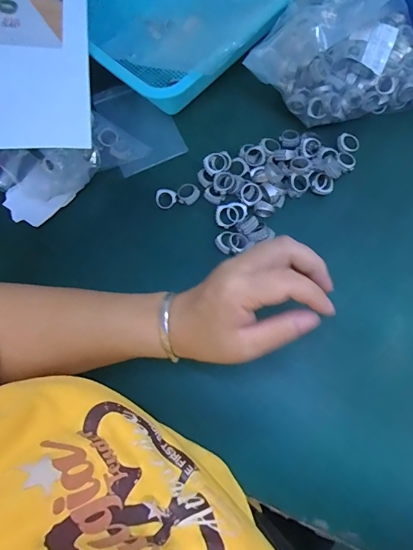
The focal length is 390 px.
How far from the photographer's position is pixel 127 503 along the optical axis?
0.235 m

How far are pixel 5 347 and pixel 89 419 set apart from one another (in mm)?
101

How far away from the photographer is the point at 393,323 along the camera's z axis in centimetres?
39.3

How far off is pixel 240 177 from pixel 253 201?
1.15 inches

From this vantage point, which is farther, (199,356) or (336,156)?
(336,156)

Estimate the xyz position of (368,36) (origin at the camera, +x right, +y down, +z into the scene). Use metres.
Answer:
(0.175, -0.259, 0.396)

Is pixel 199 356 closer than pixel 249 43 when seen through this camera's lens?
Yes

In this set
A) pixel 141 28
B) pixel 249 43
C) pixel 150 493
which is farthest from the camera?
pixel 141 28

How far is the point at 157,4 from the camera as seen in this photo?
0.471 meters

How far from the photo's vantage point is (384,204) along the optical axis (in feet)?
1.383

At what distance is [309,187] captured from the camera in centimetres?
41.9

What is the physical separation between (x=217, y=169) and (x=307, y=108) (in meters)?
0.122

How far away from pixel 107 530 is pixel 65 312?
0.160 meters

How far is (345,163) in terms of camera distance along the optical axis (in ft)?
1.390

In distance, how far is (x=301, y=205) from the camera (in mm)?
425

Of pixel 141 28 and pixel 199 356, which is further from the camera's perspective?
pixel 141 28

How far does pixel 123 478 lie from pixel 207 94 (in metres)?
0.406

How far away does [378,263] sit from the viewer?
0.409m

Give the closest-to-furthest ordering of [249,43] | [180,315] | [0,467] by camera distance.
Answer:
[0,467], [180,315], [249,43]

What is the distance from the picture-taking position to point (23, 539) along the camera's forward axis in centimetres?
18.1

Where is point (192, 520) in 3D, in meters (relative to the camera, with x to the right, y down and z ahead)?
(-0.008, 0.146, 0.247)

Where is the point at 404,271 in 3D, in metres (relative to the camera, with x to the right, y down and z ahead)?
(0.210, -0.005, 0.403)

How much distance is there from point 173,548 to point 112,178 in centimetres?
36.0
